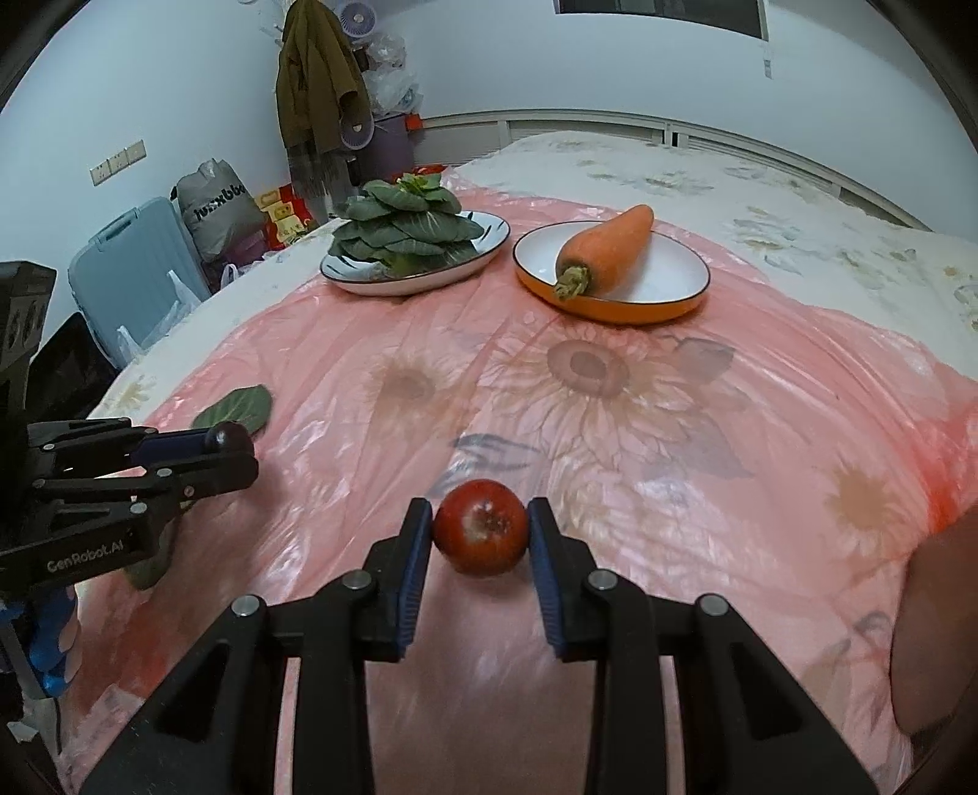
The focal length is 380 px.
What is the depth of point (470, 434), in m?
0.19
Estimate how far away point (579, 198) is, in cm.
43.8
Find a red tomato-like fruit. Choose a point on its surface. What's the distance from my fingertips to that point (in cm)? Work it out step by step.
Where the fingertips would meet: pixel (481, 513), depth ≈ 12.9 cm
Red tomato-like fruit: pixel (480, 528), depth ≈ 9.8 cm
Ahead = object depth − fingertip depth = 9.8 − 12.9 = -3.1 cm
Right of the fingertips ≈ 0.0 cm
Down from the fingertips ≈ -0.5 cm
Distance = √(ahead² + right² + down²) = √((-3.1)² + 0.0² + (-0.5)²) = 3.1 cm
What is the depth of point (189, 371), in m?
0.28
